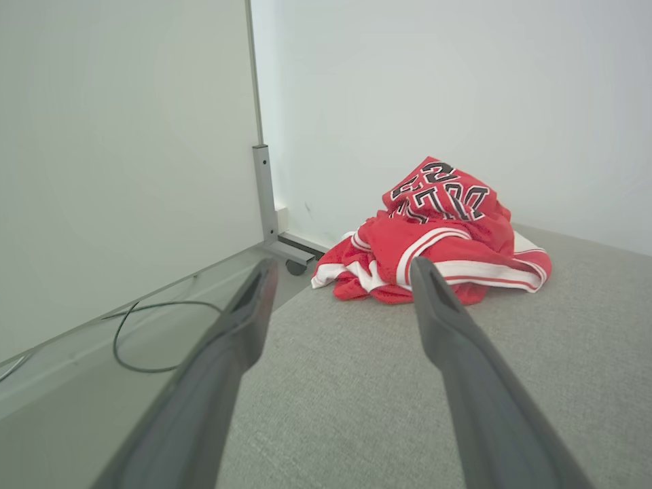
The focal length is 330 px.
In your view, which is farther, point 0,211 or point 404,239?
point 0,211

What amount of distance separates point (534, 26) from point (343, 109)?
0.434m

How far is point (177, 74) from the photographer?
0.725 m

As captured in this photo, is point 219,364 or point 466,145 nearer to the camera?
point 219,364

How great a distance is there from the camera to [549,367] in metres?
0.255

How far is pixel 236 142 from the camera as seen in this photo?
88.4cm

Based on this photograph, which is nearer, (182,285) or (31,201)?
(31,201)

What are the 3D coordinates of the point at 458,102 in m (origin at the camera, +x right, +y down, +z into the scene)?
(0.277, -0.296, 0.684)

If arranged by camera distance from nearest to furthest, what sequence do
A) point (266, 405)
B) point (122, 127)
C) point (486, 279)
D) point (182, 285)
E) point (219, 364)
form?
point (219, 364) < point (266, 405) < point (486, 279) < point (122, 127) < point (182, 285)

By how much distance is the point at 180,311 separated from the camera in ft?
2.920

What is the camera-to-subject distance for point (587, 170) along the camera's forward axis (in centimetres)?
58.0

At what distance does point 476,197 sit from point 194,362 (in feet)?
1.240

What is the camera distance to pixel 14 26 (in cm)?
50.9

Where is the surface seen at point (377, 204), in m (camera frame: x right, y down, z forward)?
(0.139, -0.106, 0.875)

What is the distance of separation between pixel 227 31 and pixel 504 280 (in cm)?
81.7

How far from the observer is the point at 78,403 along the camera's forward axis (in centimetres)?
60.9

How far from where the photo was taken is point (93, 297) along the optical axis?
703mm

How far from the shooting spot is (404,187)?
41.5cm

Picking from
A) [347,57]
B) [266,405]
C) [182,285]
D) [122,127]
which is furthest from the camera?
[182,285]

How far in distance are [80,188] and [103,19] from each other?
1.012ft

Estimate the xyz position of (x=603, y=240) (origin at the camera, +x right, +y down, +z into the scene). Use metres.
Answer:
(0.524, -0.009, 0.589)

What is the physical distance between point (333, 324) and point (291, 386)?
3.09 inches

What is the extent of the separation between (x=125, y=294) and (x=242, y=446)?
0.658 metres
